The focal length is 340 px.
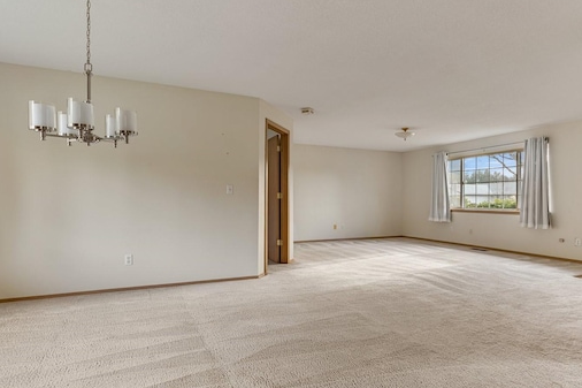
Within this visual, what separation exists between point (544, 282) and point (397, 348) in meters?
3.02

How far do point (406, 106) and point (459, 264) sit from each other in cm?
261

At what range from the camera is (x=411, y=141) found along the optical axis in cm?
770

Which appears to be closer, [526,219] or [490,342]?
[490,342]

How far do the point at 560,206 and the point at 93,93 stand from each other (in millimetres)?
7308

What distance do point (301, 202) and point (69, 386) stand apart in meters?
6.51

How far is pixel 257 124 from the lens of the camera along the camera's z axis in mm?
4517

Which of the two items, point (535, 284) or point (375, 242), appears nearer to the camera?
point (535, 284)

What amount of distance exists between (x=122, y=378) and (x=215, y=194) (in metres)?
2.54

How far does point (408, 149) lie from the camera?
8950 millimetres

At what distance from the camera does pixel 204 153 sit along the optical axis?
13.9 ft

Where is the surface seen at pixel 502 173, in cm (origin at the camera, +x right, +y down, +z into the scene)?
(436, -42, 702)

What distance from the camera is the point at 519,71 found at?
140 inches

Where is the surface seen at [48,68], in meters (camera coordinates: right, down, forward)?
(-2.53, -1.31, 3.59)

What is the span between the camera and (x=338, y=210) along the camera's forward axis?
8.62 m

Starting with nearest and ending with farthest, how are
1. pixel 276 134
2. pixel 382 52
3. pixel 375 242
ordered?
pixel 382 52
pixel 276 134
pixel 375 242

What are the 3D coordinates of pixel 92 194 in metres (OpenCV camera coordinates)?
(-2.17, 0.00, 3.73)

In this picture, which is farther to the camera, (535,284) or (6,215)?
(535,284)

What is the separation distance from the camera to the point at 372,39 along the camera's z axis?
286 centimetres

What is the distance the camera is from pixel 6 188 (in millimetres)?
3435

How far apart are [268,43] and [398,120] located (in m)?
3.42

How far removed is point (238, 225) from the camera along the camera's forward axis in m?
4.40

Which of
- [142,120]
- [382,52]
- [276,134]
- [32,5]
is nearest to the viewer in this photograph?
[32,5]
